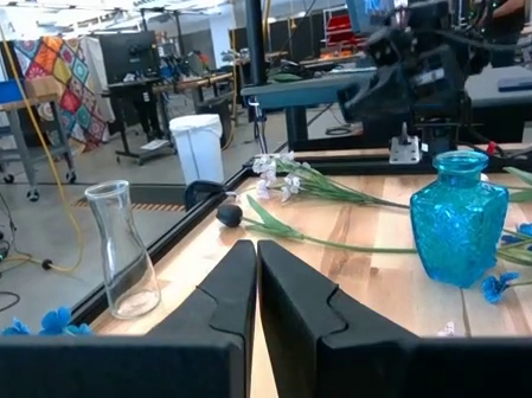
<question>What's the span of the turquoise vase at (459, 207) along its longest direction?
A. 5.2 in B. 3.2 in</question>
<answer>A</answer>
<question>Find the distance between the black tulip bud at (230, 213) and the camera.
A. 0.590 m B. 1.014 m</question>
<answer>A</answer>
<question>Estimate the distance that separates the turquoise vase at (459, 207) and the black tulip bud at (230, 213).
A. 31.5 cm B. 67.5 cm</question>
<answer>A</answer>
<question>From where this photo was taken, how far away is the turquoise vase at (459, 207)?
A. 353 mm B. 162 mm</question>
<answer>A</answer>
